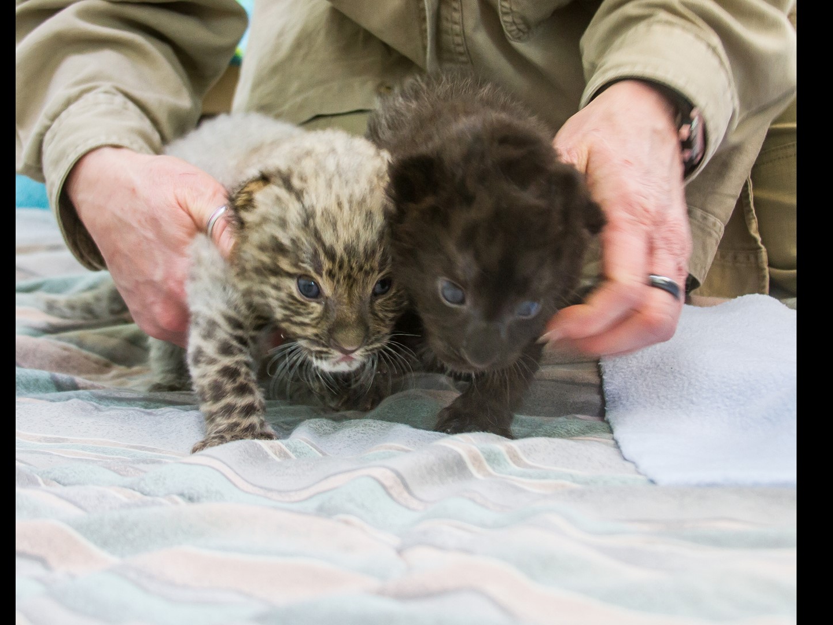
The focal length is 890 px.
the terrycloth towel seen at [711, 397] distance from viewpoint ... 46 cm
